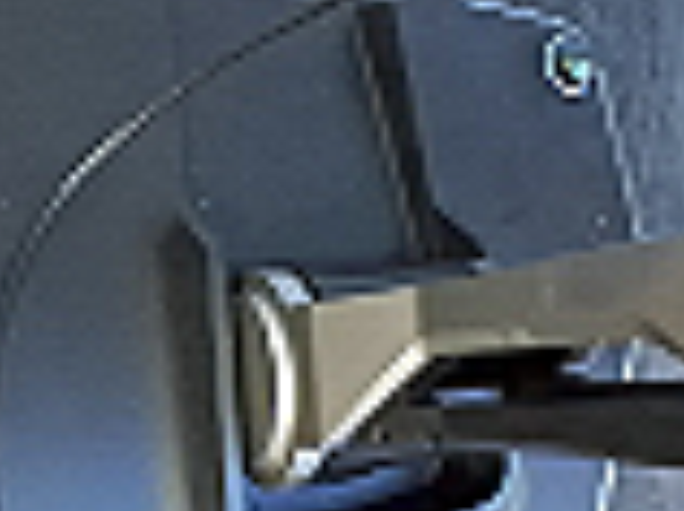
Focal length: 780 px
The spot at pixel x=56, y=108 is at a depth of 502 mm.
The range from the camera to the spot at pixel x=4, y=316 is 452 mm.
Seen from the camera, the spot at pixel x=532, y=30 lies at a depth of 732 mm.
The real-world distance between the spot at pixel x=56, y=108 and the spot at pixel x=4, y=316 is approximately 139 mm.
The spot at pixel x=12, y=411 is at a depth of 439 mm.
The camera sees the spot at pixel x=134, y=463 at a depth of 462 mm.
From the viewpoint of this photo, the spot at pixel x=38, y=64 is 502 mm away.
